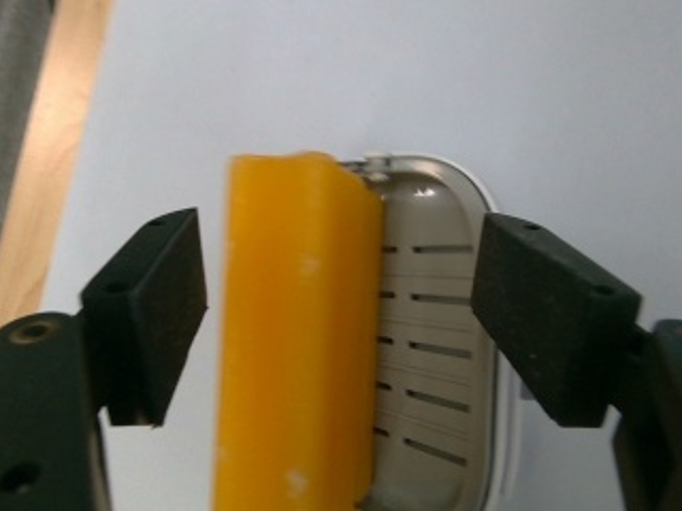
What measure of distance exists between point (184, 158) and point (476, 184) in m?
0.149

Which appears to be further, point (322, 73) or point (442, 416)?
point (322, 73)

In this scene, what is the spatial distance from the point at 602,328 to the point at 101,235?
0.779 feet

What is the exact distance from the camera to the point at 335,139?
0.215 m

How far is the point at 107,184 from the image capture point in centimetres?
24.2

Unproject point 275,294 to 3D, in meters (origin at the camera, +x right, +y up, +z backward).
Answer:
(-0.018, -0.011, -0.125)

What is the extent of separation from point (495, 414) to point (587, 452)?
2.61 inches

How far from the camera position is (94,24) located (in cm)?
26.8

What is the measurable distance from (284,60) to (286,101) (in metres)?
0.021

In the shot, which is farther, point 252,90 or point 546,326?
point 252,90

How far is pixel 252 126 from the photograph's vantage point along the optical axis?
0.225m

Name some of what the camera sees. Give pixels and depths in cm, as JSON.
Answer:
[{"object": "soap", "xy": [301, 341], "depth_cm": 12.4}]

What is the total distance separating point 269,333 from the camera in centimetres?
12.5

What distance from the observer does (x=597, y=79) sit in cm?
19.1

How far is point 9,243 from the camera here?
276 mm

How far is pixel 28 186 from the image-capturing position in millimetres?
273

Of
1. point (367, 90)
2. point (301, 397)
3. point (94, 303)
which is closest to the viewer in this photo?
point (94, 303)

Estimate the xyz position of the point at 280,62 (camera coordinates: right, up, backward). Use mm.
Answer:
(-30, 94, -224)
